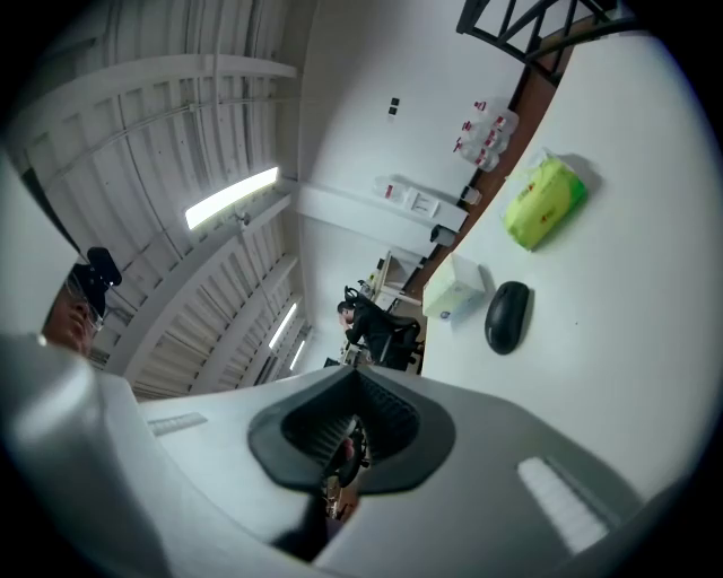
The camera is separated from point (367, 212) by 2.5 m.
The camera is separated from point (314, 297) by 4.8 m.
The camera is separated from point (508, 333) by 0.2 m.
The camera is separated from point (414, 212) by 2.4 m.
The camera is separated from point (489, 278) by 0.3 m.
The camera is separated from point (212, 335) by 2.3 m.
The 3D distance between point (367, 212) and point (212, 335) comes to 3.3 m.
The camera sees point (211, 265) at a depth of 1.6 m.
